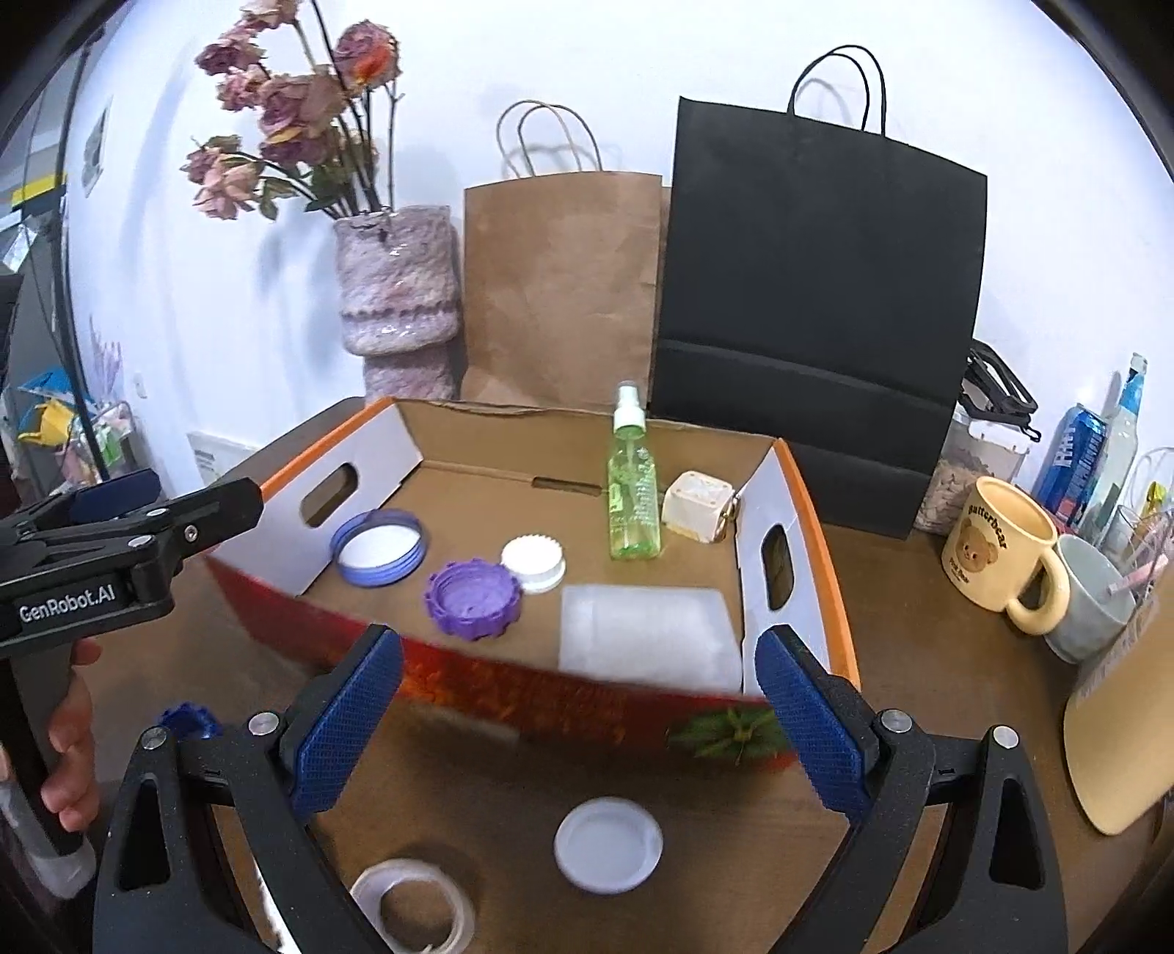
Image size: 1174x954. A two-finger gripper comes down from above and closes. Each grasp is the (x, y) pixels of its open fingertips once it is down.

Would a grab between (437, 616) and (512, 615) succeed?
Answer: No

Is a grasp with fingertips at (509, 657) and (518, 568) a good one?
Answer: No

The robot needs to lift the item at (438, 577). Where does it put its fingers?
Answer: [[417, 605], [535, 606]]

